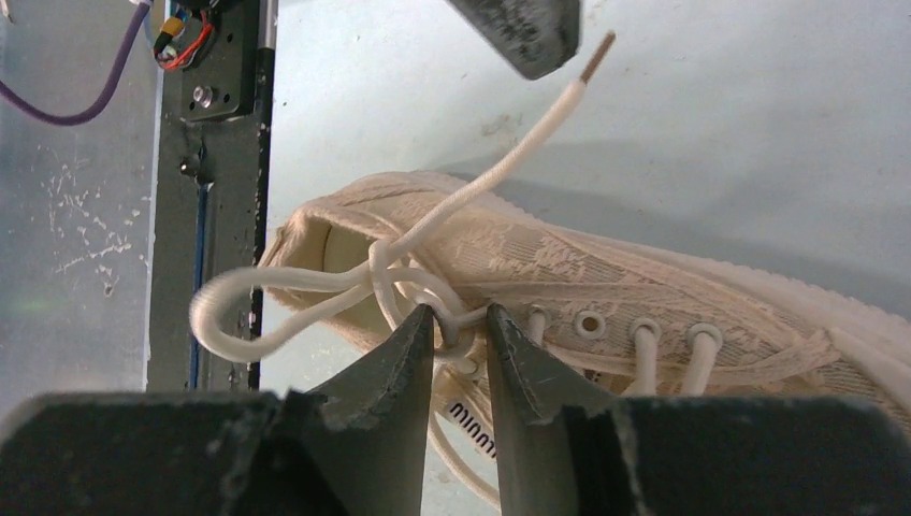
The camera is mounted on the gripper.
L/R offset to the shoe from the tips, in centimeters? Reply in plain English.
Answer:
6.0 cm to the right to line up with the shoe.
